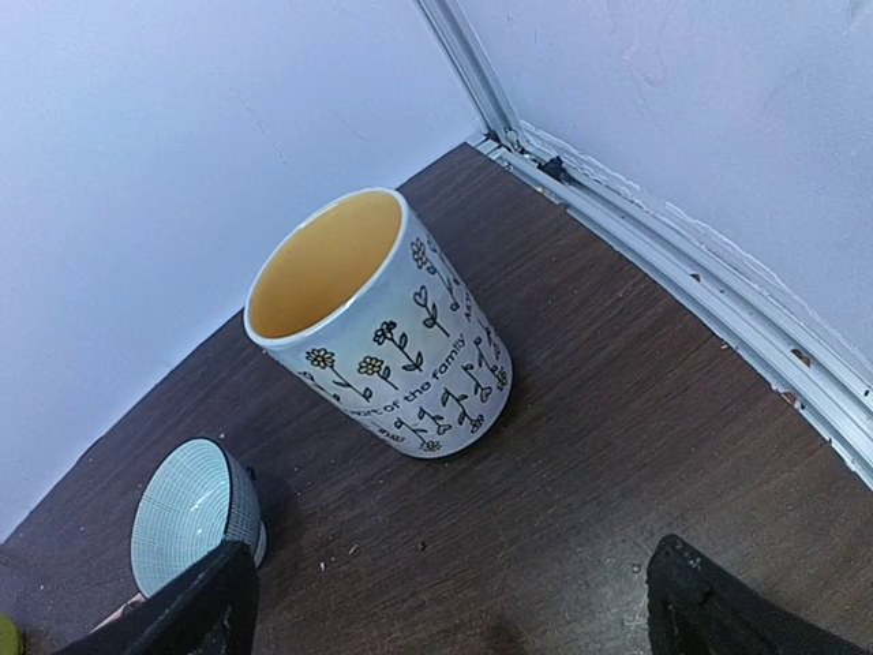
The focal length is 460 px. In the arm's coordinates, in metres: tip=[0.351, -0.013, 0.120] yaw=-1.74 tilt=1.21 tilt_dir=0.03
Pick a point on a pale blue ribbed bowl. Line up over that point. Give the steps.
Pale blue ribbed bowl: at (193, 513)
Where the gripper would land: (576, 610)
Offset right in the image ≈ -0.241 m
Offset up in the image ≈ 0.065 m
Image right, in the arm's axes = (cos(yaw), sin(yaw)) = (cos(-1.74), sin(-1.74)) = (-0.168, -0.986)
Image up, in the arm's axes = (-sin(yaw), cos(yaw)) = (0.986, -0.168)
Move = offset right · image right + offset up · image up = -0.241 · (-0.168, -0.986) + 0.065 · (0.986, -0.168) = (0.105, 0.227) m
Goal = tip + move = (0.351, -0.013) + (0.105, 0.227) = (0.456, 0.214) m
Length of the move = √(0.105² + 0.227²) = 0.250 m
Lined up to begin with (within 0.02 m)? 0.250 ≥ 0.02, so no
